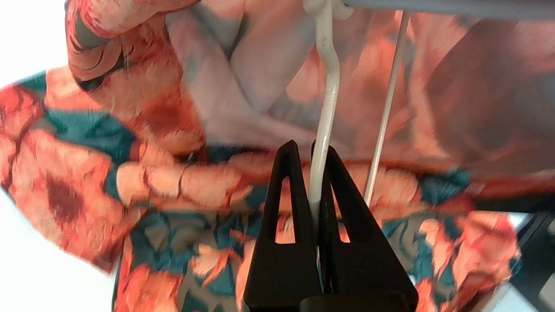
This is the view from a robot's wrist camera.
The distance of the surface at (502, 245) from the surface at (47, 79) is about 49.3 cm.
The distance separating the surface at (262, 276) and the surface at (136, 292) is roughly 21.8 cm.
Of the surface at (502, 245) and the surface at (136, 292), the one with the larger depth is the surface at (502, 245).
Measured from the camera, the surface at (47, 79) sits behind the surface at (262, 276) by 19.2 cm.
By my estimate, the surface at (35, 176) is 24.5 cm from the camera.
Measured from the camera, the surface at (119, 170) is 24.7 cm away.
By my estimate, the surface at (318, 208) is 9.9 cm from the camera.
The distance from the surface at (119, 170) to the surface at (35, 176) is 6.8 cm.
